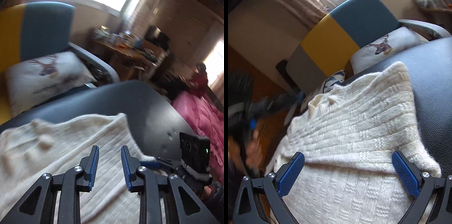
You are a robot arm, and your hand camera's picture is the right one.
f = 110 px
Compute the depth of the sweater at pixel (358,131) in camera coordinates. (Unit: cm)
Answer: The sweater at pixel (358,131) sits about 15.0 cm away.
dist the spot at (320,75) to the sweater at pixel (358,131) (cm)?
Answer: Roughly 88.8 cm.
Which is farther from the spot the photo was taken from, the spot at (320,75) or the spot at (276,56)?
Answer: The spot at (276,56), by depth.
